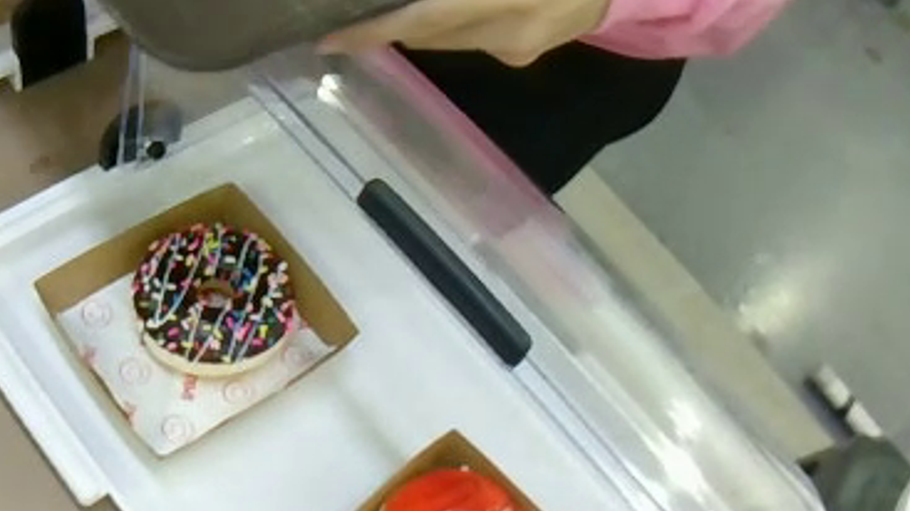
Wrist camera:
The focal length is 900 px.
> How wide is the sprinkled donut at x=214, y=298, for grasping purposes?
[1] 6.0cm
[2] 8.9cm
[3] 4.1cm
[2]
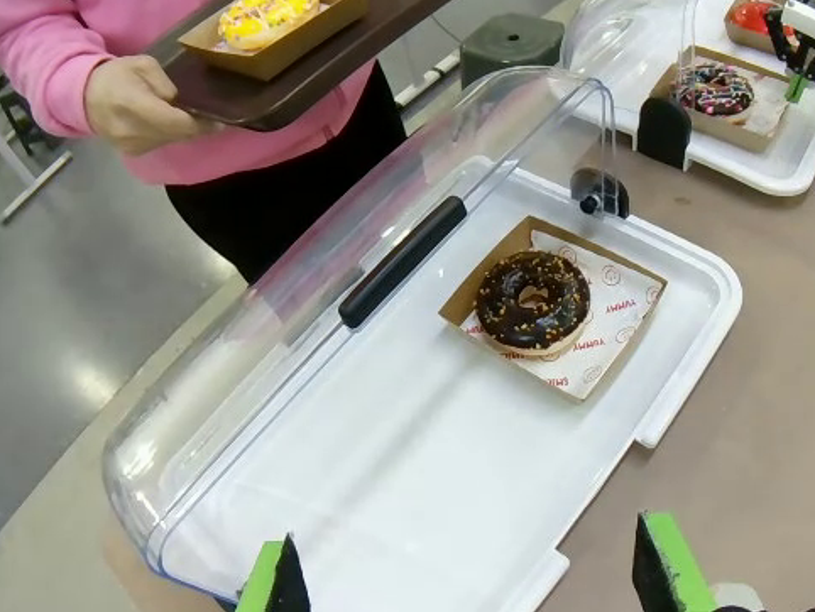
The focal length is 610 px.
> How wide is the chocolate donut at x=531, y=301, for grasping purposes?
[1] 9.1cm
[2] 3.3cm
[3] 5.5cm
[1]
